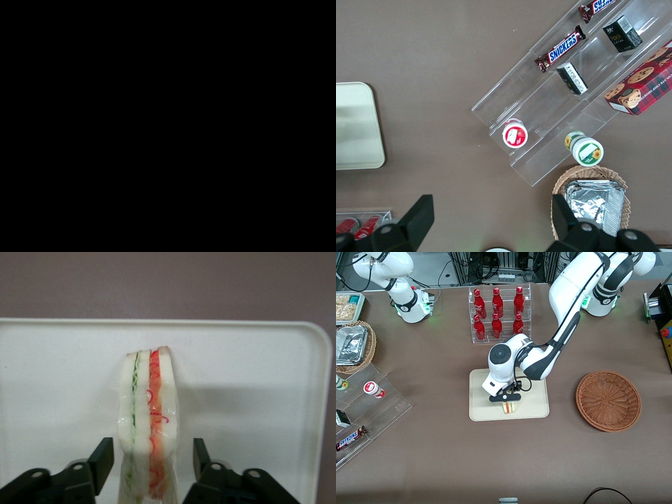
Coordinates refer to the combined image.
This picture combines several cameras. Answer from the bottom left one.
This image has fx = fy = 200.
Query: need distance the surface at column 8, row 405 to the cream tray near column 252, row 384
(A) 10.8 in (B) 7.0 in
Result: (A)
Query: Quick one: depth of the surface at column 204, row 395?
(A) 4.8 in (B) 8.9 in
Result: (B)
Query: Judging from the image, how far is the sandwich near column 149, row 404 from the surface at column 291, row 299?
(A) 7.3 in (B) 14.2 in
Result: (A)
Query: Need depth of the sandwich near column 149, row 404 from the camera.
(A) 2.4 in (B) 6.5 in (C) 3.9 in
Result: (B)
Query: How much distance separates the camera from the cream tray near column 252, row 384?
(A) 2.6 in (B) 4.8 in (C) 8.8 in
Result: (C)
Query: Please tell me the depth of the surface at column 291, row 299 as seen from the camera.
(A) 12.2 in (B) 8.4 in
Result: (B)
